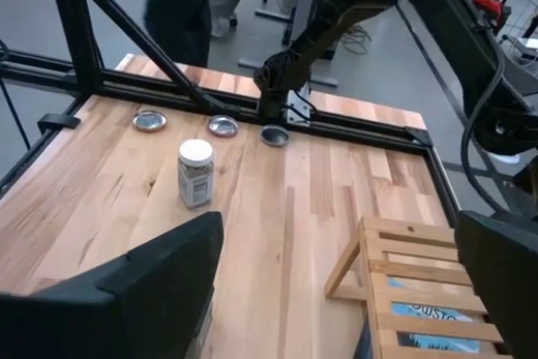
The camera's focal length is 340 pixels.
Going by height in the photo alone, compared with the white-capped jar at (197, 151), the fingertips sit lower.
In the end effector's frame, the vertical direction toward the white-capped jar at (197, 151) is down.
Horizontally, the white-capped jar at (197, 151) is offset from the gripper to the left.
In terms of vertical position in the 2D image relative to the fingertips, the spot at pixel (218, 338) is further down.
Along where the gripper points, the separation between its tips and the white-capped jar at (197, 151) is 36 cm.
